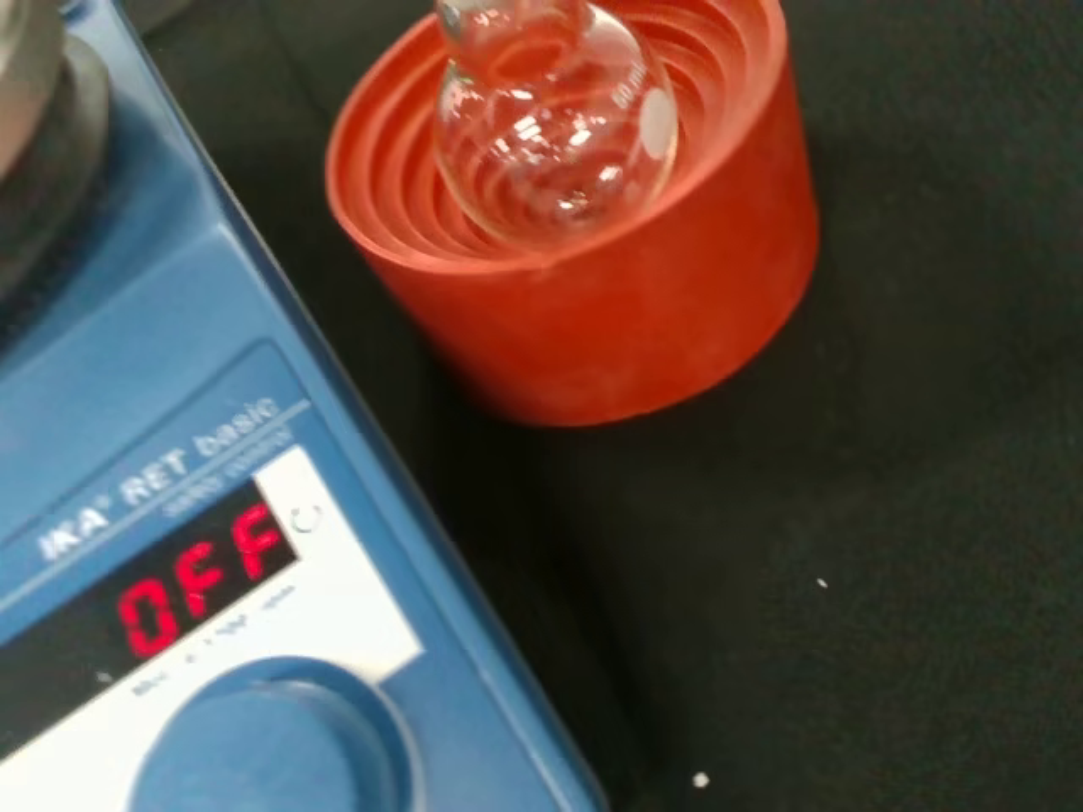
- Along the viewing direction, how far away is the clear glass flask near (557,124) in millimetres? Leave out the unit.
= 190
